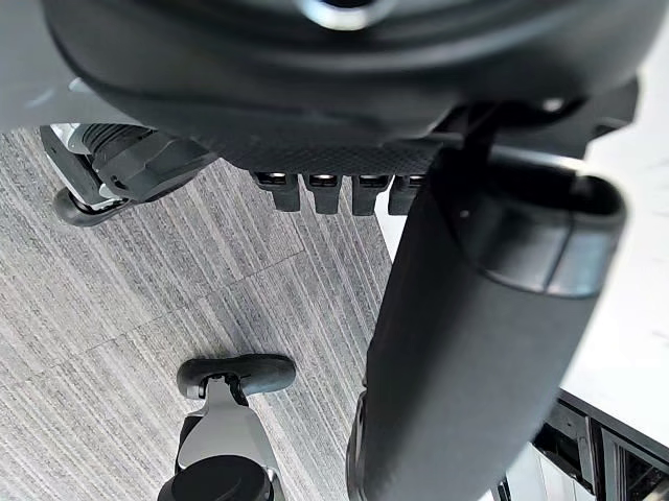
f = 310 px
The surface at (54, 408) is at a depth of 46.4 centimetres.
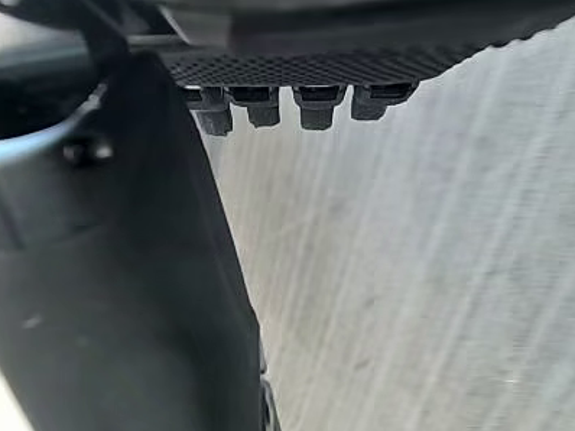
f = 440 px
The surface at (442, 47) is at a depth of 6.4 centimetres.
